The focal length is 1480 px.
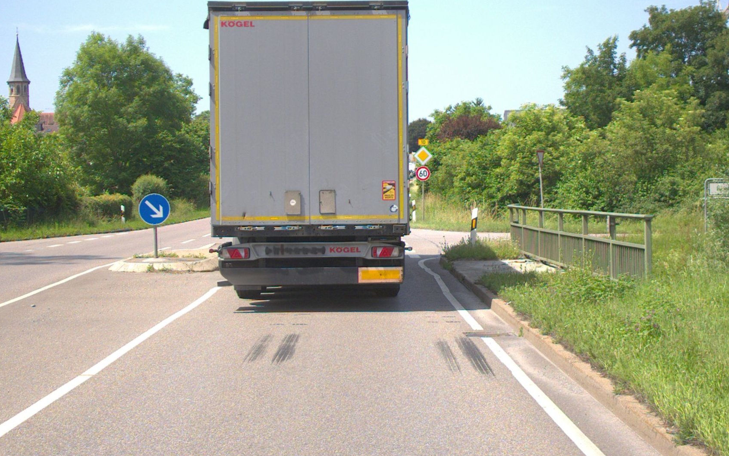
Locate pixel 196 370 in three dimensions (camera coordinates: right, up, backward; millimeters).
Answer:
(-1462, -1229, -12879)

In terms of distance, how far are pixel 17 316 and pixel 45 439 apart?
9244 millimetres

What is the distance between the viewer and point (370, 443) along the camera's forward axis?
30.1 feet

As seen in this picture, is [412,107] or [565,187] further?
[565,187]

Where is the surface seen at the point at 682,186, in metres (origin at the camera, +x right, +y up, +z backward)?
(11.66, 1.51, -54.21)

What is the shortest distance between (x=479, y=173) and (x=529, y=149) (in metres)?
9.31

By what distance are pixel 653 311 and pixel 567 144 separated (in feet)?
162

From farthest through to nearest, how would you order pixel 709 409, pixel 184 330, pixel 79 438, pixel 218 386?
pixel 184 330 > pixel 218 386 > pixel 79 438 > pixel 709 409

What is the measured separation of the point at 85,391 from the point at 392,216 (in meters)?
7.43

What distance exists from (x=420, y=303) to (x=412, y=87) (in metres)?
3.35

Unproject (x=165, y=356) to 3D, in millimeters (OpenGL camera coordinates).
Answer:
(-1879, -1200, -13983)

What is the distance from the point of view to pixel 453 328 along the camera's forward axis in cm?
1679

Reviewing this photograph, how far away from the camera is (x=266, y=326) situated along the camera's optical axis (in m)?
17.3

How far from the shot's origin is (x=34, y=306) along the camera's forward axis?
19.7 meters

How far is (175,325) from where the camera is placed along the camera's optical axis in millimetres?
16955

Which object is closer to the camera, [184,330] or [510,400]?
[510,400]

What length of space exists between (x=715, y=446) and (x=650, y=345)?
4.01 metres

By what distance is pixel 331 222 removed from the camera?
67.6ft

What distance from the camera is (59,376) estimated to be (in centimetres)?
1252

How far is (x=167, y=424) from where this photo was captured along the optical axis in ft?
32.6

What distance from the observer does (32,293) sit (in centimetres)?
2176

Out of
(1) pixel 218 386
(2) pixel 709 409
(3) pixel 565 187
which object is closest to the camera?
(2) pixel 709 409

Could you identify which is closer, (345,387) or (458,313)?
(345,387)
